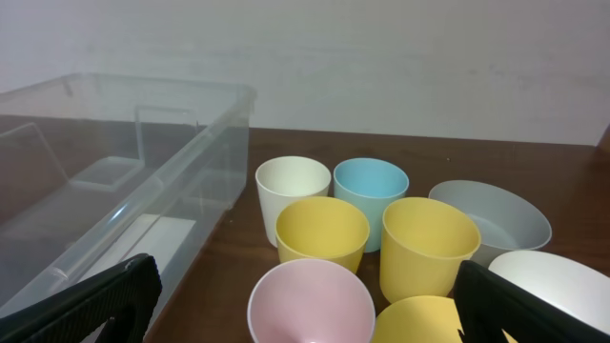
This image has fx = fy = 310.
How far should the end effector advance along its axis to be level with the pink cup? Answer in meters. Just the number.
0.096
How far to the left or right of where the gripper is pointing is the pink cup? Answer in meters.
0.005 right
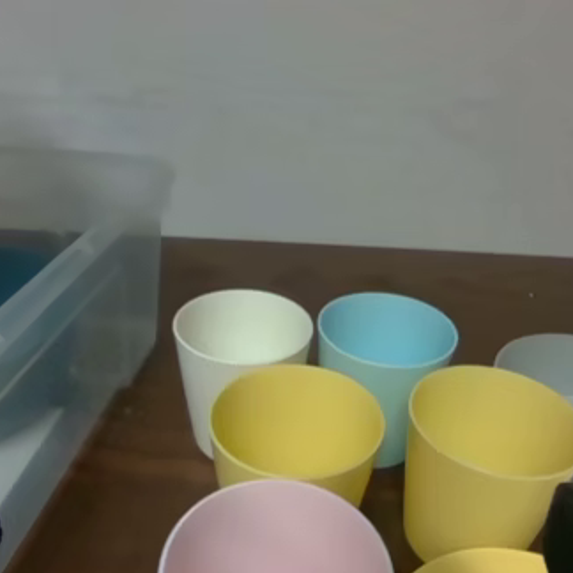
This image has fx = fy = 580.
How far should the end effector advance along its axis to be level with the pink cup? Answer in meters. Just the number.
0.096
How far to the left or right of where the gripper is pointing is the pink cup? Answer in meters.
0.005 right
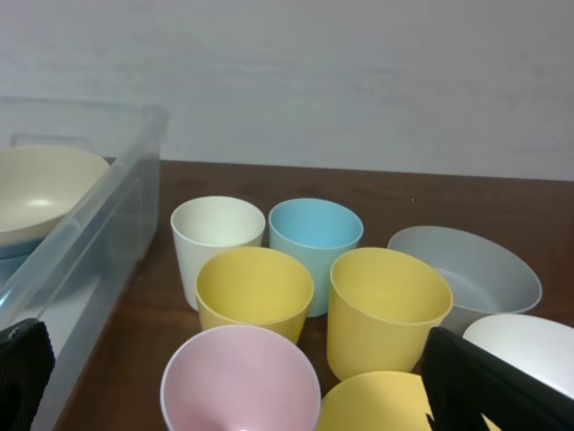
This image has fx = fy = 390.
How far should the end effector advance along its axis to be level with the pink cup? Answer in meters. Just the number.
0.096
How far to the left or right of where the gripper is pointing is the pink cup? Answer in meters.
0.005 right
